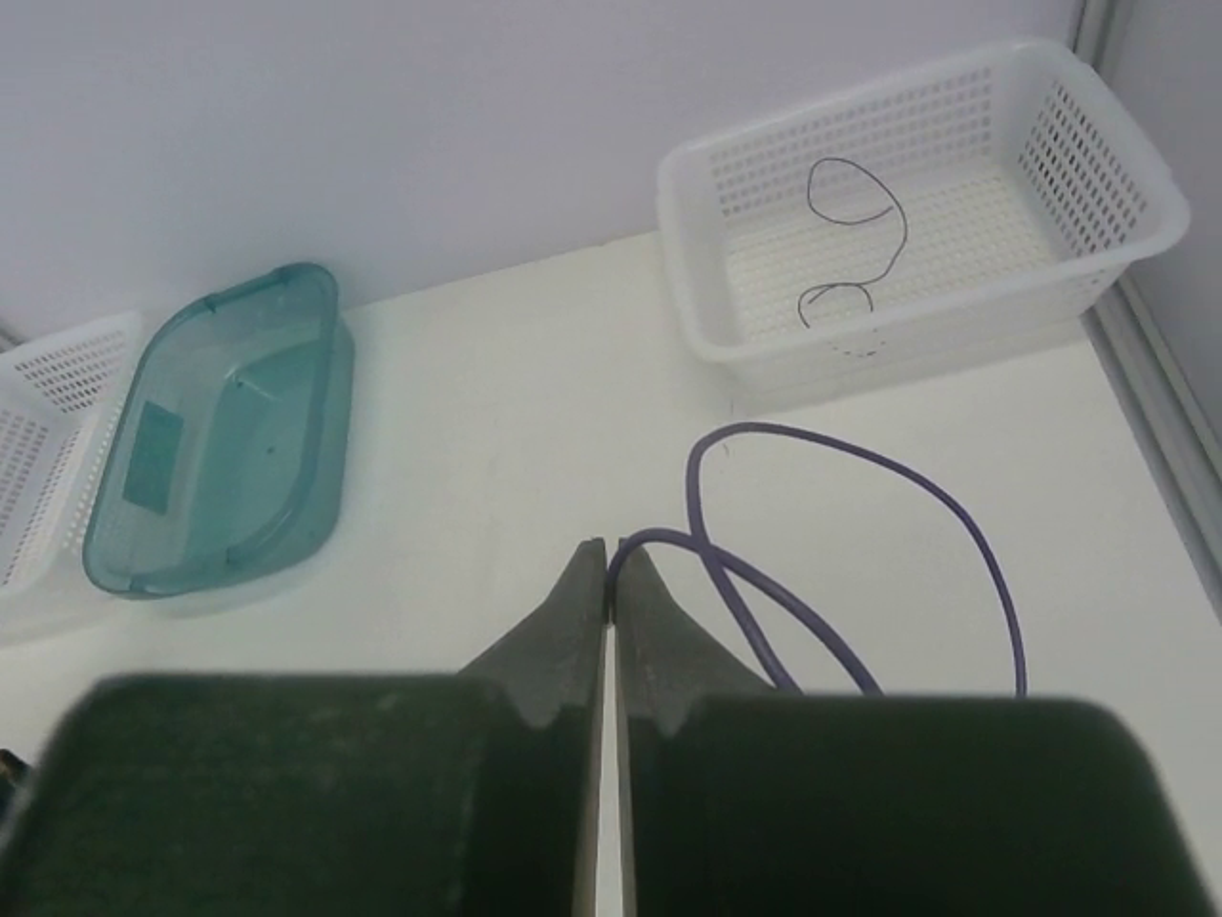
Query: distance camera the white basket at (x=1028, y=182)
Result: 28.1 in from the camera.
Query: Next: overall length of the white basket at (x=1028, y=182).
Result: Somewhere around 14.9 in.
